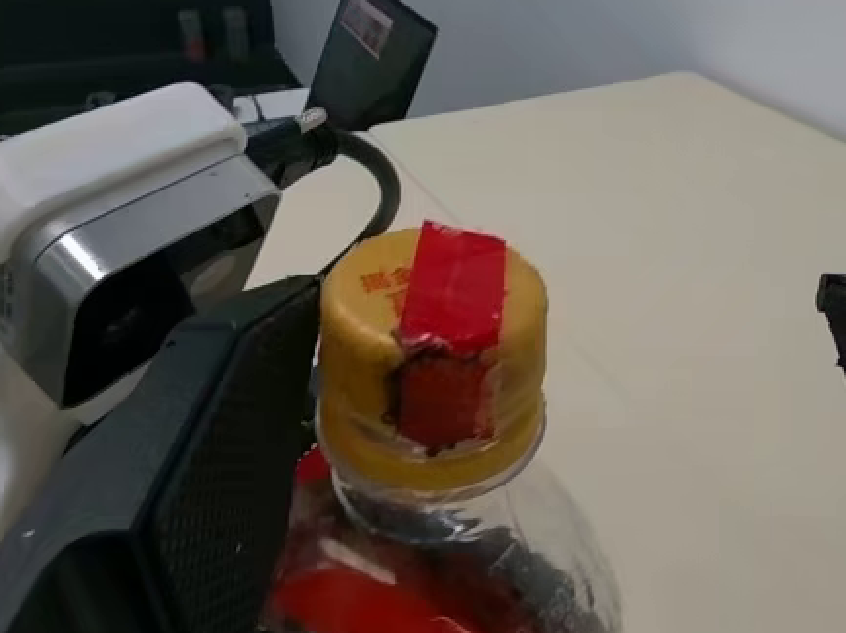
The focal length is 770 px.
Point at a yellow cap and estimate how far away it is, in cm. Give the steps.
Position in the image: (368, 362)
Edges: (322, 358), (544, 362)
Size in the image = √((544 − 322)² + (362 − 358)²) = 222 px
Physical size ≈ 2.7 cm
Distance from the camera = focal length × physical size / size in the image = 770 × 2.7 / 222 = 9.4 cm
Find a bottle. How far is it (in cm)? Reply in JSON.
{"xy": [462, 614], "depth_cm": 11.1}
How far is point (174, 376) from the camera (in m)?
0.071
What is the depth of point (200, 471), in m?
0.064
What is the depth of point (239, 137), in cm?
13.6
